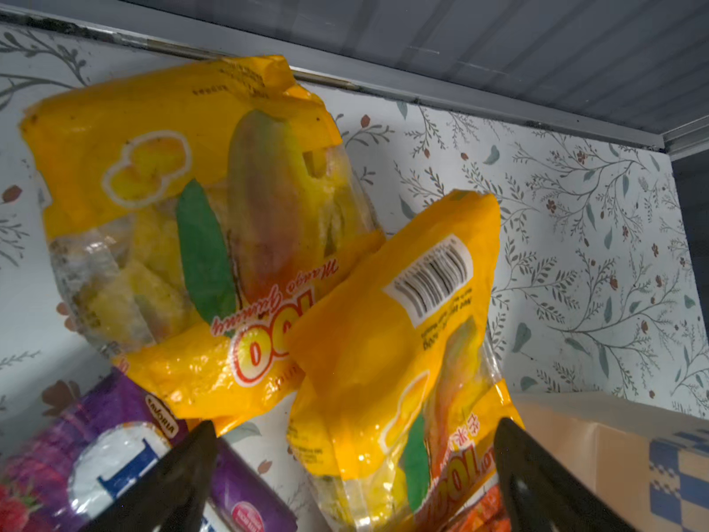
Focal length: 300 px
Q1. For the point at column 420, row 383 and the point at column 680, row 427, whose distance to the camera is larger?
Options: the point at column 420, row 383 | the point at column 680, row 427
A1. the point at column 680, row 427

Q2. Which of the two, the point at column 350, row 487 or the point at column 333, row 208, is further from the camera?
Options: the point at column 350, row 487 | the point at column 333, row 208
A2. the point at column 333, row 208

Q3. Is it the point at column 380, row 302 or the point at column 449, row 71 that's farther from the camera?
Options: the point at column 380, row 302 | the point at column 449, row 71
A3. the point at column 449, row 71

